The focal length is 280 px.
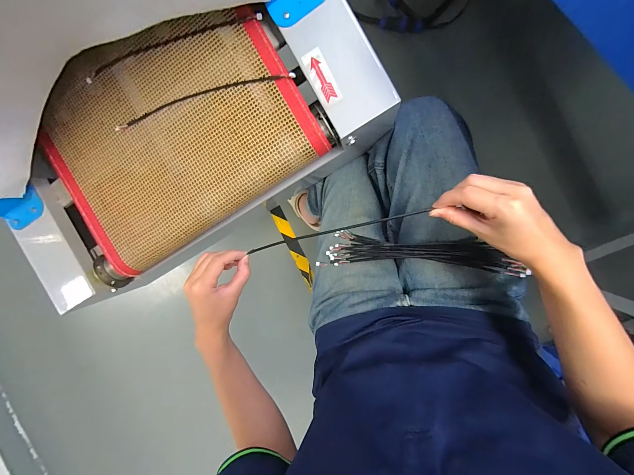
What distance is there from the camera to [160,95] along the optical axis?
41.1 centimetres

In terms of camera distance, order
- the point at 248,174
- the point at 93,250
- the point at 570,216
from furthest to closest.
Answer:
the point at 570,216
the point at 93,250
the point at 248,174

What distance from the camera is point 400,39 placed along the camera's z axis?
88.3 centimetres

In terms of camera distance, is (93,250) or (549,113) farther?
(549,113)

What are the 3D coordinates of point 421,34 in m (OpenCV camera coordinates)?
(0.331, -0.646, 0.888)

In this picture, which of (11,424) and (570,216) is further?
(11,424)

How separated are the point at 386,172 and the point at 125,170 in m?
0.42

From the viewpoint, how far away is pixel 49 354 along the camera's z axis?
4.774 feet

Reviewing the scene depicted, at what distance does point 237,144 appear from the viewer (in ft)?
1.30

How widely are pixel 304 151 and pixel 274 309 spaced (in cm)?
101.8

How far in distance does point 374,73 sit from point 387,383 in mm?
366

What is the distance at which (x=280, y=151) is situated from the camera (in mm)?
386

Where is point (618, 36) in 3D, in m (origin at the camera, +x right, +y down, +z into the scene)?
(0.204, -0.136, 0.190)

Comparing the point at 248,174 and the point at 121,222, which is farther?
the point at 121,222

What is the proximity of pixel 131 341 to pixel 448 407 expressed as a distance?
206.8 centimetres

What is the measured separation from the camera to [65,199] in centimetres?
47.8

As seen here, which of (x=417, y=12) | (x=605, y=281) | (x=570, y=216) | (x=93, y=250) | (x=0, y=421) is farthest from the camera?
(x=0, y=421)

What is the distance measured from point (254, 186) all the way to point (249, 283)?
90.9cm

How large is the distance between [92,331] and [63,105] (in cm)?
168.1

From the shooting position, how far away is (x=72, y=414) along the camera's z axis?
150.8 centimetres

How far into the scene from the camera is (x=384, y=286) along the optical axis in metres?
0.47

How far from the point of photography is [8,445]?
1.33 metres

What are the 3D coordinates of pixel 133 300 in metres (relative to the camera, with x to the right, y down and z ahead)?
(-1.169, 0.399, 1.781)
